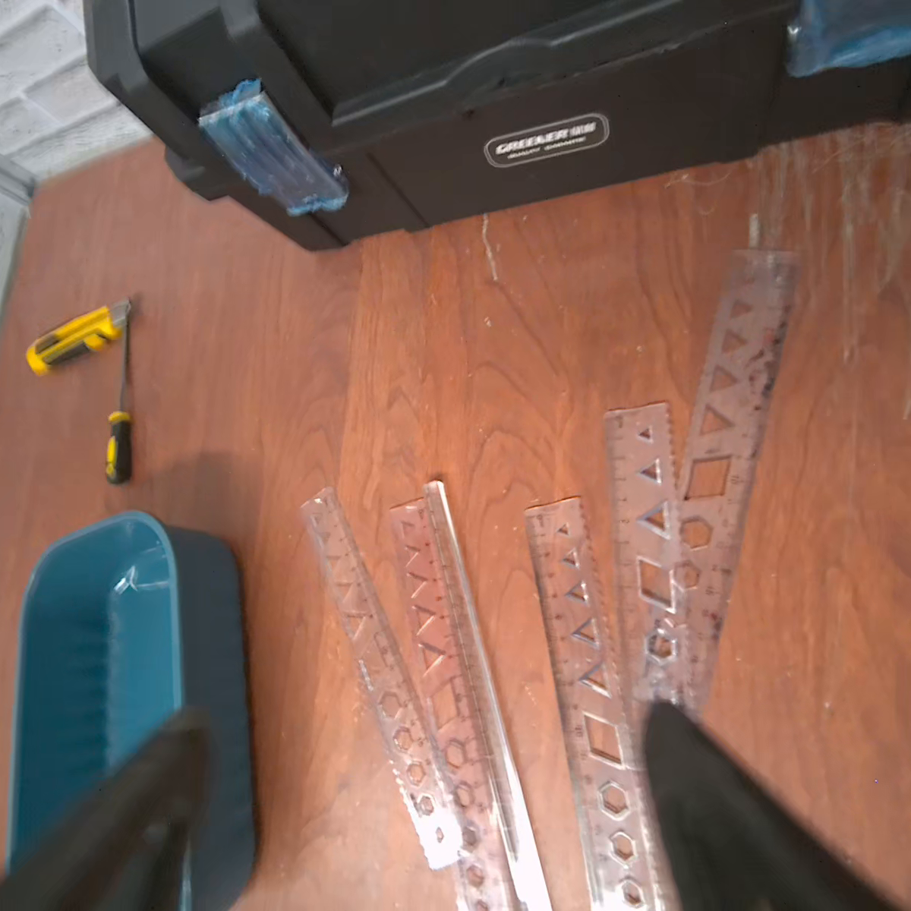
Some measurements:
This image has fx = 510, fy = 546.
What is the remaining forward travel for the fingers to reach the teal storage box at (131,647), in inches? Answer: 9.1
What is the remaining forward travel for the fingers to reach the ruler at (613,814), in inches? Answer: 3.2
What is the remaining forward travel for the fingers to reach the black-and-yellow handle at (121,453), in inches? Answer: 13.0
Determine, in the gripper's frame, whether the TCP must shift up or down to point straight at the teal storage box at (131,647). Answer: down
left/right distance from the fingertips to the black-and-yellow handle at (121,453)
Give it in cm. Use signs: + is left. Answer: 27.5
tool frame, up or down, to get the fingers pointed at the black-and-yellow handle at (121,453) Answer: down
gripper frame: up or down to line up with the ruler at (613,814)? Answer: down
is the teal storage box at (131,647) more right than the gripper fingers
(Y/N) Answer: N
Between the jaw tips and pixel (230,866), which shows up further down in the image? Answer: pixel (230,866)
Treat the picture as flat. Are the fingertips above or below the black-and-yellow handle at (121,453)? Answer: below
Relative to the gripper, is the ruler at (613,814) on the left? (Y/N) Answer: N
